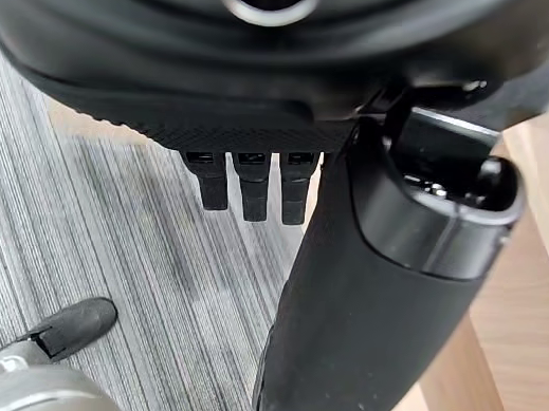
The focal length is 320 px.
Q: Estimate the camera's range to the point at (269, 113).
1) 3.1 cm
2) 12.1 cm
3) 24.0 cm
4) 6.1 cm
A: 4
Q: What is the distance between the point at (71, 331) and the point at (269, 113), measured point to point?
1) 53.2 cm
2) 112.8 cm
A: 1
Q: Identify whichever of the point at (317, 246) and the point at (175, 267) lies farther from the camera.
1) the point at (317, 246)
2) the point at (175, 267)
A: 2
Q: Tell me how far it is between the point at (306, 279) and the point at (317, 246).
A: 0.9 cm.
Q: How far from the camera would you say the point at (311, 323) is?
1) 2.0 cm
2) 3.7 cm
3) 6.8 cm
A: 3
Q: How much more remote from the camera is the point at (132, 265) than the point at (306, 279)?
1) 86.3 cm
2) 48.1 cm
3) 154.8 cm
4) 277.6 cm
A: 2
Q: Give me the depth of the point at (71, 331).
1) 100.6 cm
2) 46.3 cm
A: 2
